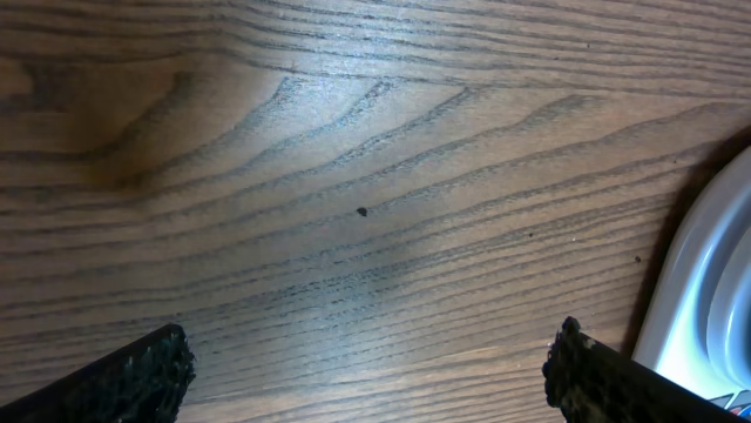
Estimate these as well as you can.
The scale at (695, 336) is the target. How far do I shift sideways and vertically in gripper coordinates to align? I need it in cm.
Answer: 16.5 right, 7.1 down
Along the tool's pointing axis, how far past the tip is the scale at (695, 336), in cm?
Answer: 7.6
